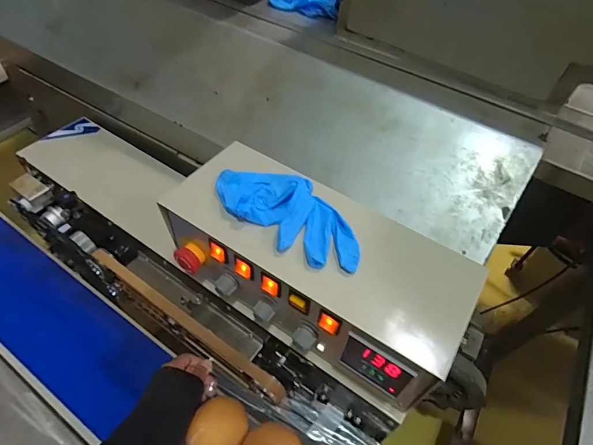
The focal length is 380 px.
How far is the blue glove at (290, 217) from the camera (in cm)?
42.7
